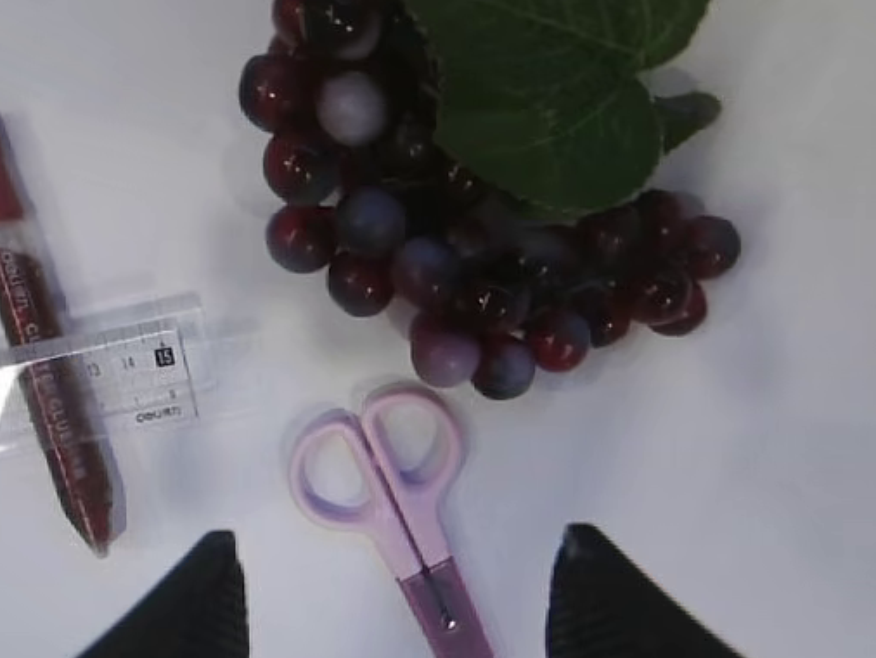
What distance along the pointing axis separates the jaws from the ruler at column 19, row 399?
=> The ruler at column 19, row 399 is 0.117 meters ahead.
What's the distance to the pink scissors at column 407, row 537 from the camera position?
=> Roughly 0.258 meters.
How far should I advance the hand so its fingertips are level with the red glue pen at column 32, row 322?
=> Around 0.124 meters to go.
how far sideways is the red glue pen at column 32, row 322 from the tool tip
=> 0.098 meters left, roughly.
